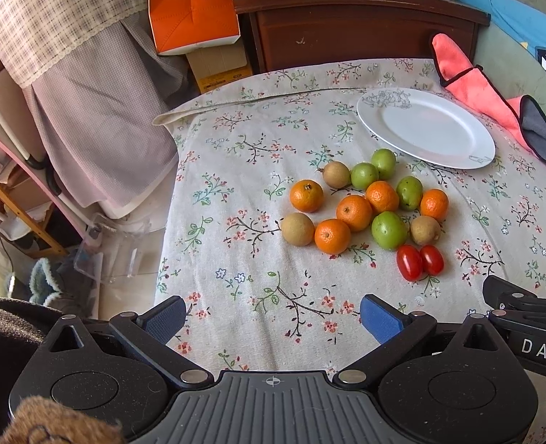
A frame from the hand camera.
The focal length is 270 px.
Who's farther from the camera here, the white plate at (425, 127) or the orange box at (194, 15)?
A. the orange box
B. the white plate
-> A. the orange box
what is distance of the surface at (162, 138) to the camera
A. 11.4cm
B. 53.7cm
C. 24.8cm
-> B. 53.7cm
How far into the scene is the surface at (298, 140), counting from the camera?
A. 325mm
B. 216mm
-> A. 325mm
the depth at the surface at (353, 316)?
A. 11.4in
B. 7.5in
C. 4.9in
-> B. 7.5in
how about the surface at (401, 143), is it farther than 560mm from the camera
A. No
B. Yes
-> A. No
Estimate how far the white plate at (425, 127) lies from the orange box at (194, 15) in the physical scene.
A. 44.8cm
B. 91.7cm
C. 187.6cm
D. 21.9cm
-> A. 44.8cm
